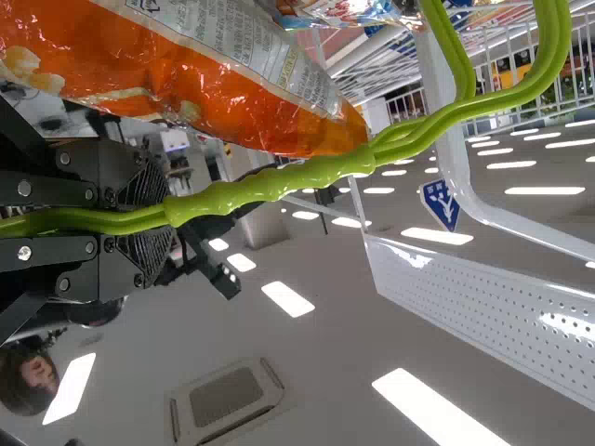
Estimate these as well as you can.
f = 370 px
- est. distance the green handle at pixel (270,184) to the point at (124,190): 6.3 cm
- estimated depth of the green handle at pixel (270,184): 14.6 cm
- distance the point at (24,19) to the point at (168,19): 5.6 cm
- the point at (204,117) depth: 18.5 cm
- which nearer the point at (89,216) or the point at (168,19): The point at (89,216)
